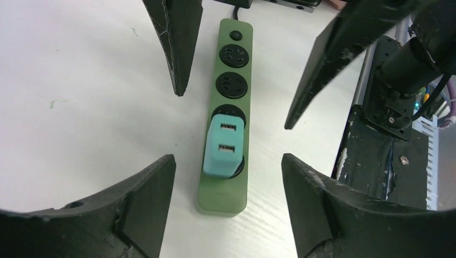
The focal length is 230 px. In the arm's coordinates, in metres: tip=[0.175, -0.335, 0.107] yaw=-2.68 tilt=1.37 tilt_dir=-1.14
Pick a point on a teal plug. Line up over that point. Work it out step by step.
Teal plug: pixel (223, 145)
Spot straight below the gripper: (221, 174)
Gap right in the picture ≈ 0.000 m
Gap up in the picture ≈ 0.018 m
Picture right, in the arm's axes = (cos(yaw), sin(yaw)) = (cos(-2.68), sin(-2.68)) = (-0.895, -0.445)
Picture up, in the arm's axes = (-sin(yaw), cos(yaw)) = (0.445, -0.895)
Move = gap right × picture right + gap up × picture up = 0.000 × (-0.895, -0.445) + 0.018 × (0.445, -0.895) = (0.008, -0.016) m
Goal = tip + move = (0.175, -0.335) + (0.008, -0.016) = (0.183, -0.351) m
Length of the move = √(0.008² + (-0.016)²) = 0.018 m
Lined up already (within 0.02 m)? 0.018 < 0.02, so yes
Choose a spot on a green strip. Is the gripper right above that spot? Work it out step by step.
Green strip: pixel (232, 70)
Spot straight below the gripper: (221, 174)
Gap right in the picture ≈ 0.016 m
Gap up in the picture ≈ 0.137 m
Picture right, in the arm's axes = (cos(yaw), sin(yaw)) = (cos(-2.68), sin(-2.68)) = (-0.895, -0.445)
Picture up, in the arm's axes = (-sin(yaw), cos(yaw)) = (0.445, -0.895)
Move = gap right × picture right + gap up × picture up = 0.016 × (-0.895, -0.445) + 0.137 × (0.445, -0.895) = (0.047, -0.130) m
Goal = tip + move = (0.175, -0.335) + (0.047, -0.130) = (0.222, -0.465) m
Length of the move = √(0.047² + (-0.130)²) = 0.138 m
Lined up (within 0.02 m)? 0.138 ≥ 0.02, so no
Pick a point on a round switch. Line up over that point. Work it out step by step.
Round switch: pixel (235, 36)
Spot straight below the gripper: (221, 174)
Gap right in the picture ≈ 0.019 m
Gap up in the picture ≈ 0.191 m
Picture right, in the arm's axes = (cos(yaw), sin(yaw)) = (cos(-2.68), sin(-2.68)) = (-0.895, -0.445)
Picture up, in the arm's axes = (-sin(yaw), cos(yaw)) = (0.445, -0.895)
Move = gap right × picture right + gap up × picture up = 0.019 × (-0.895, -0.445) + 0.191 × (0.445, -0.895) = (0.068, -0.179) m
Goal = tip + move = (0.175, -0.335) + (0.068, -0.179) = (0.243, -0.514) m
Length of the move = √(0.068² + (-0.179)²) = 0.191 m
Lined up already (within 0.02 m)? 0.191 ≥ 0.02, so no
